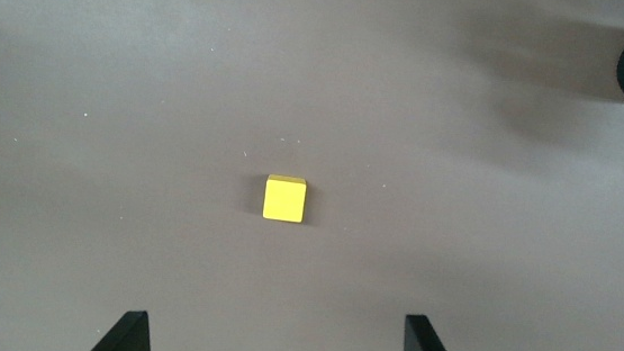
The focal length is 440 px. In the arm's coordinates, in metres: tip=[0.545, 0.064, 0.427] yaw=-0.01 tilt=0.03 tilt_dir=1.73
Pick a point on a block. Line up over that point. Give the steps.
Block: at (286, 192)
Going straight down, the gripper lands at: (299, 187)
Gap right in the picture ≈ -0.017 m
Gap up in the picture ≈ -0.007 m
Picture right, in the arm's axes = (cos(yaw), sin(yaw)) = (cos(-0.01), sin(-0.01)) = (1.000, -0.010)
Picture up, in the arm's axes = (-sin(yaw), cos(yaw)) = (0.010, 1.000)
Move = gap right × picture right + gap up × picture up = -0.017 × (1.000, -0.010) + (-0.007) × (0.010, 1.000) = (-0.017, -0.007) m
New position = tip + move = (0.545, 0.064) + (-0.017, -0.007) = (0.528, 0.057) m
Length of the move = √((-0.017)² + (-0.007)²) = 0.018 m
Lined up to begin with (within 0.02 m)? 0.018 < 0.02, so yes
